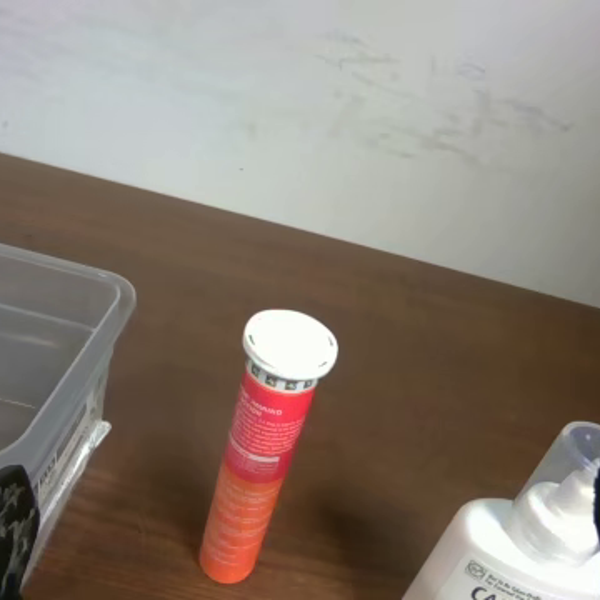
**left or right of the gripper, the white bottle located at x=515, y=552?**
right

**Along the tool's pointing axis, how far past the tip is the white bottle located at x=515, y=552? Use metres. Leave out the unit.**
0.062

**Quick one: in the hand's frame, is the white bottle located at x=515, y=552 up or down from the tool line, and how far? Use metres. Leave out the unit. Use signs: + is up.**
-0.086

